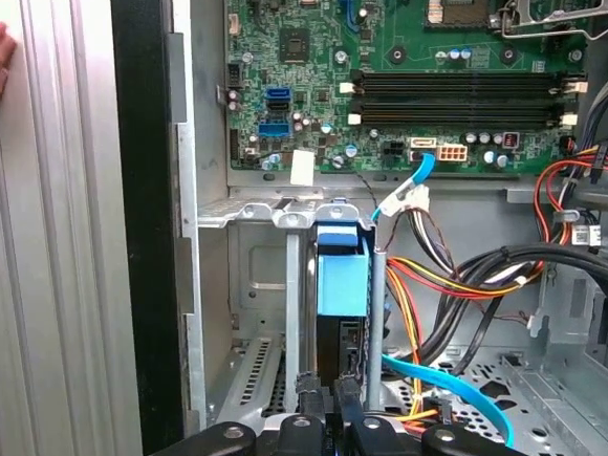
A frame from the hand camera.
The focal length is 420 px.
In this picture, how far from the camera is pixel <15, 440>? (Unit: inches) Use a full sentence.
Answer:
The camera is separated from pixel <15, 440> by 15.0 in.
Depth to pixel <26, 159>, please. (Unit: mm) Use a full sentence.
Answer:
Along the camera's viewing axis, pixel <26, 159> is 337 mm out.
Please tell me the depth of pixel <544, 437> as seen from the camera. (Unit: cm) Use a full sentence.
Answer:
From the lens, pixel <544, 437> is about 24.0 cm away.
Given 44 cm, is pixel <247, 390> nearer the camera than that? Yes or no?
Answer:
yes
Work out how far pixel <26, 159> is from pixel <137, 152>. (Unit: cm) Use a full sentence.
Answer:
Going straight from pixel <26, 159> to pixel <137, 152> covers 24.8 cm.
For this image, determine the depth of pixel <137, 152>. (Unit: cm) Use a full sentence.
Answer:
The camera is separated from pixel <137, 152> by 15.6 cm.
